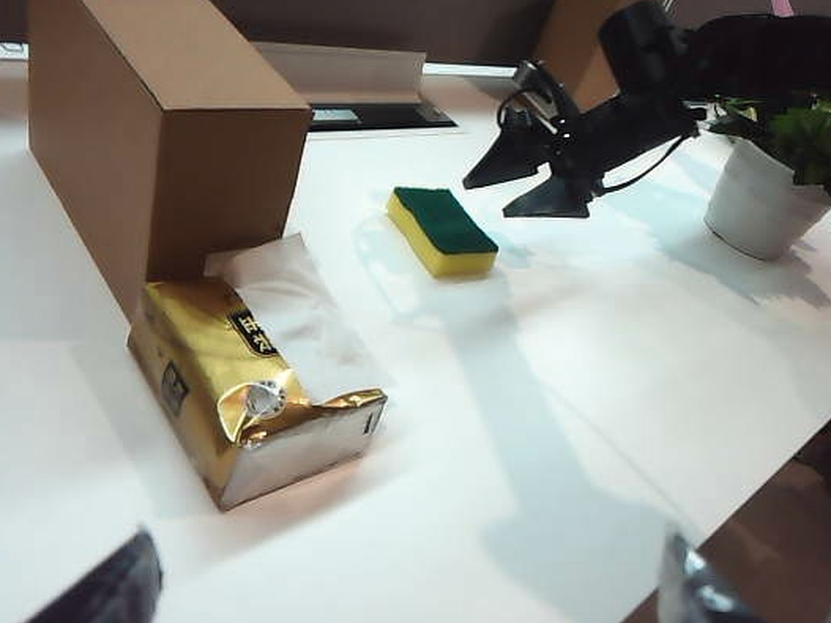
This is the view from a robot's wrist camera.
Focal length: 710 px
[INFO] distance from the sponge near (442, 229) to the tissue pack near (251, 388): 30.9 centimetres
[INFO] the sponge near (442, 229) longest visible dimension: 12.0 centimetres
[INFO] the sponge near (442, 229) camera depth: 67.5 centimetres
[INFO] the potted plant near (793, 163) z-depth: 86.4 centimetres
